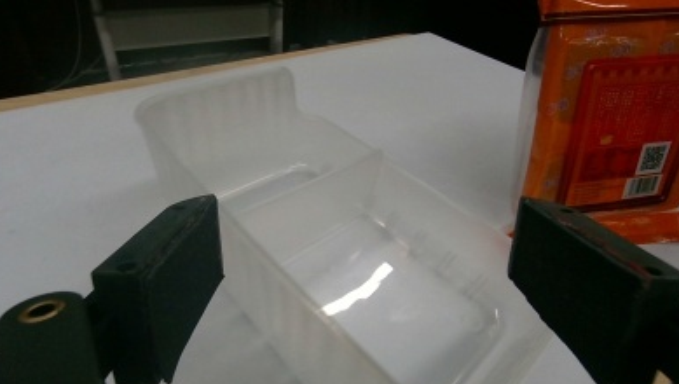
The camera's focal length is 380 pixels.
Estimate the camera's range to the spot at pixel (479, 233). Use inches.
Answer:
The depth is 9.4 in.
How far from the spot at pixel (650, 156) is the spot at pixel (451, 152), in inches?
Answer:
Estimated: 6.4 in.
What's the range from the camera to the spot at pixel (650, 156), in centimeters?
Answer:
Maybe 27.3 cm.
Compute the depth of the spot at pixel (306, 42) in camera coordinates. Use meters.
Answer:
It's 2.019 m away.
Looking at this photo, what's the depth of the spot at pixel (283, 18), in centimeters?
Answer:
It's roughly 173.9 cm from the lens.
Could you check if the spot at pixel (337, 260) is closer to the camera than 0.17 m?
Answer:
no
